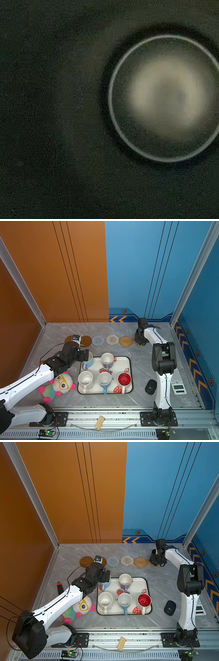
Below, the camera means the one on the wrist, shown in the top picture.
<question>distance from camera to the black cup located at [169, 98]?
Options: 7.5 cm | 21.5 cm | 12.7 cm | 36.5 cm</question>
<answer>12.7 cm</answer>
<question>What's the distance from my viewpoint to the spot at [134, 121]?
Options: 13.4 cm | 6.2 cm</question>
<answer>13.4 cm</answer>
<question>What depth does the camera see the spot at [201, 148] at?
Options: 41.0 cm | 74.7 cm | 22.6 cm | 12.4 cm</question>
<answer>12.4 cm</answer>
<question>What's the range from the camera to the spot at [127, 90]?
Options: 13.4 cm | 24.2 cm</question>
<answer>13.4 cm</answer>
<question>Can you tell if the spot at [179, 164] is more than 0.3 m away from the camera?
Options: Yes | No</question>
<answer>No</answer>
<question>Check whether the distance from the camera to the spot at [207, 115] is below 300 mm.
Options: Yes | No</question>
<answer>Yes</answer>
